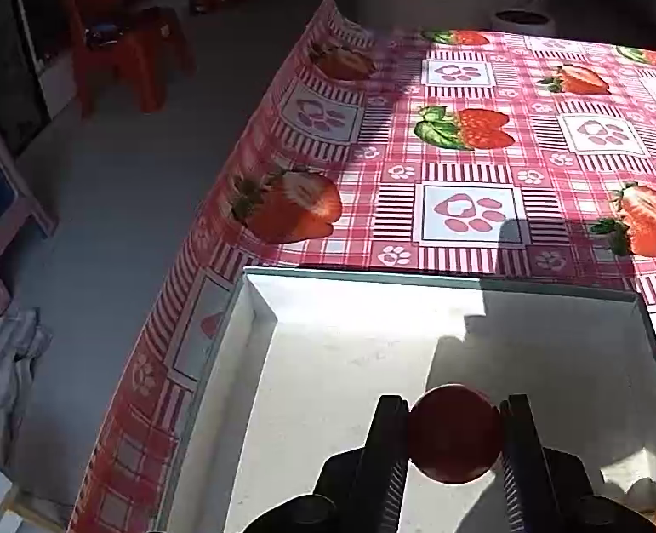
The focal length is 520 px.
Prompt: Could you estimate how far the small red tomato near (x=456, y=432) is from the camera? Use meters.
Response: 0.107

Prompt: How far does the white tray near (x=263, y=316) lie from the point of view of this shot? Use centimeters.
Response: 28.3

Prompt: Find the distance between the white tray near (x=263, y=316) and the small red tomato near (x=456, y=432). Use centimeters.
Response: 18.7

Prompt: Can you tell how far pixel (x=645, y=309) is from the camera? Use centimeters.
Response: 22.2

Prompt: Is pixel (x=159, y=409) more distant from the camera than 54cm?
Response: No.

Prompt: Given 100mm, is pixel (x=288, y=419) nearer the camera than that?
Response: No.

